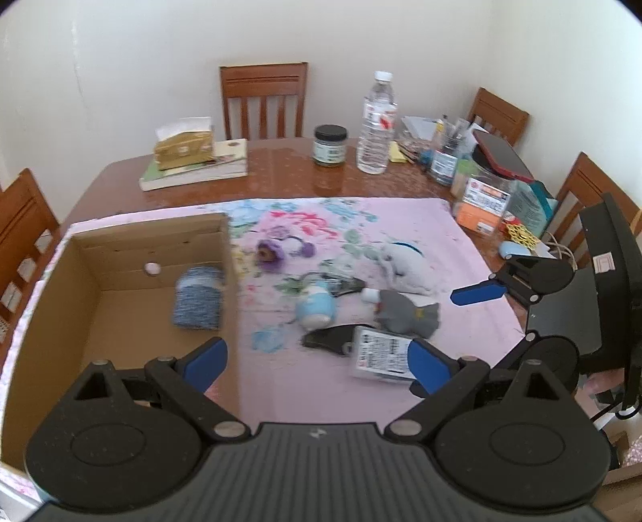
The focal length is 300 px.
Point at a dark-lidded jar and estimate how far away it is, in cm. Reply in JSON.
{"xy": [331, 138], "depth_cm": 57.2}
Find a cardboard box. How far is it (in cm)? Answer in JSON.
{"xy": [99, 307], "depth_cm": 33.1}
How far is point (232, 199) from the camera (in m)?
0.524
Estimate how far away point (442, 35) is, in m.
1.019
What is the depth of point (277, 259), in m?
0.381
